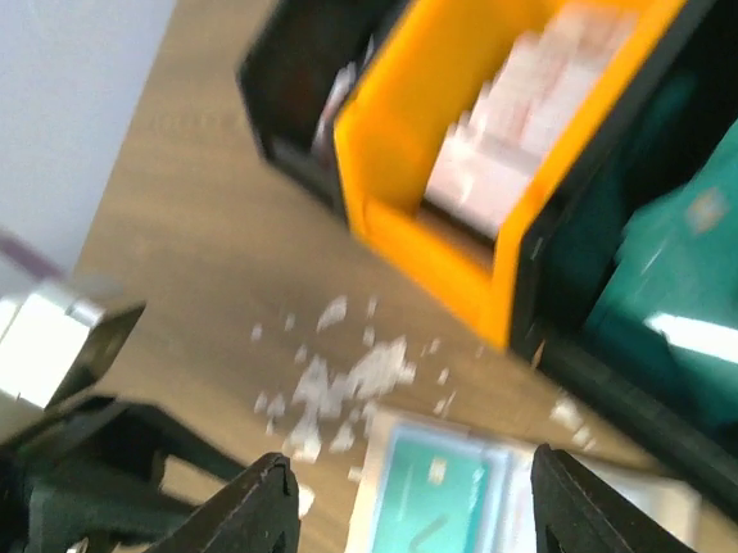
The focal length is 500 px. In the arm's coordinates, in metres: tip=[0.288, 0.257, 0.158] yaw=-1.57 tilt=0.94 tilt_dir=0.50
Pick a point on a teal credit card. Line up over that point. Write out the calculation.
Teal credit card: pixel (429, 522)
Going straight down, the gripper lands at: (608, 477)
Gap right in the image: about -0.084 m
Gap up in the image: about -0.020 m
Image right, in the arm's axes = (cos(yaw), sin(yaw)) = (cos(-1.57), sin(-1.57)) = (0.001, -1.000)
Image up, in the arm's axes = (-sin(yaw), cos(yaw)) = (1.000, 0.001)
Move = gap right * image right + gap up * image up = -0.084 * (0.001, -1.000) + (-0.020) * (1.000, 0.001) = (-0.020, 0.084) m
Goal = tip + move = (0.288, 0.257) + (-0.020, 0.084) = (0.268, 0.341) m
Distance to move = sqrt((-0.020)^2 + 0.084^2) = 0.086 m
Lined up to begin with (within 0.02 m)? 0.086 >= 0.02, so no
